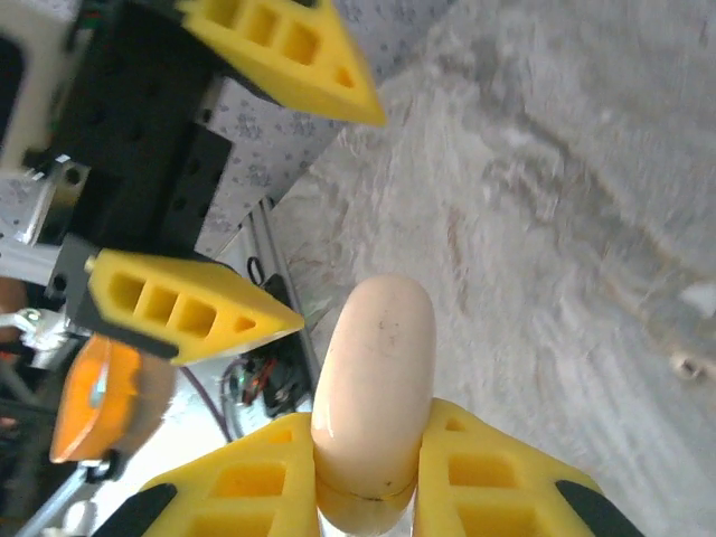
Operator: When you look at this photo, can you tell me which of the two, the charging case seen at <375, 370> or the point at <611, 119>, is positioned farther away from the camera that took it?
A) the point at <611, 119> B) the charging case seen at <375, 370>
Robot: A
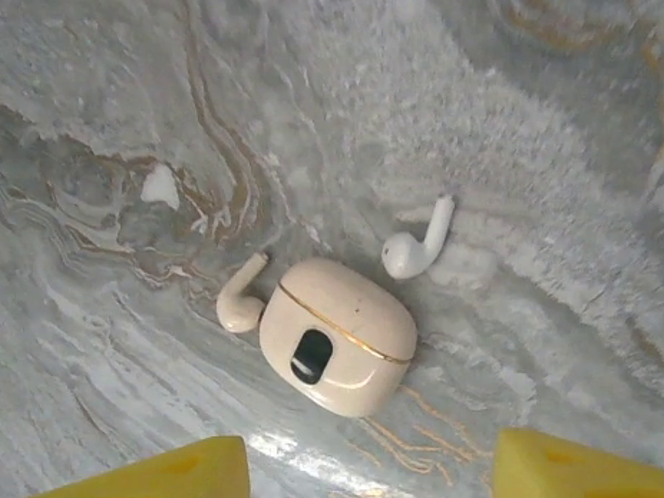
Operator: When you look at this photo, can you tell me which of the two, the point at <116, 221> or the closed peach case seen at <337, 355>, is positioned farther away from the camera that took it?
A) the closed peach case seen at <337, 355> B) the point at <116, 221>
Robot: B
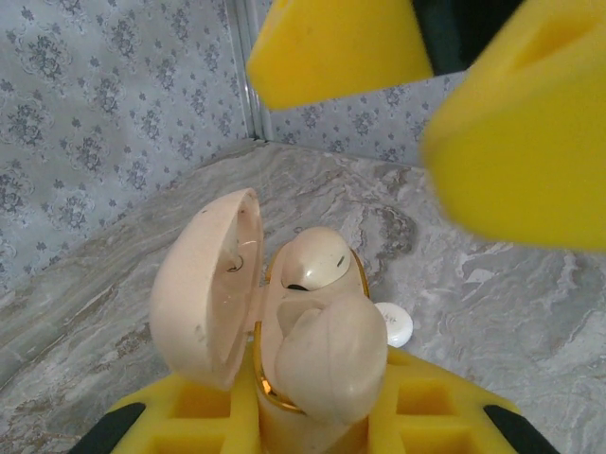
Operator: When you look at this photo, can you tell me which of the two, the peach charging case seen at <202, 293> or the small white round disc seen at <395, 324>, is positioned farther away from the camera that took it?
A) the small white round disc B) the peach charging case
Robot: A
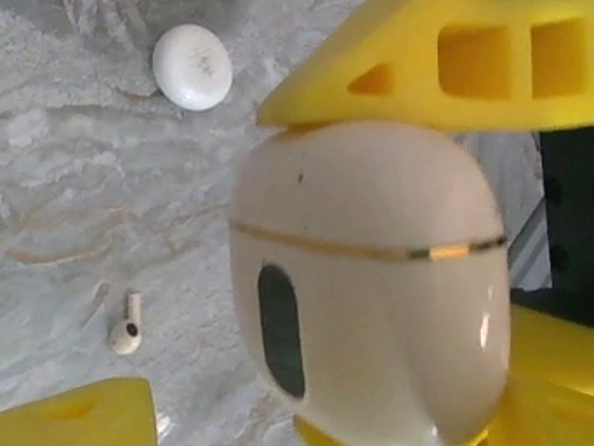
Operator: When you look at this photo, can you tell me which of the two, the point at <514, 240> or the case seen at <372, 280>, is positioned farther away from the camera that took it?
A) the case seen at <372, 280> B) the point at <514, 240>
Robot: B
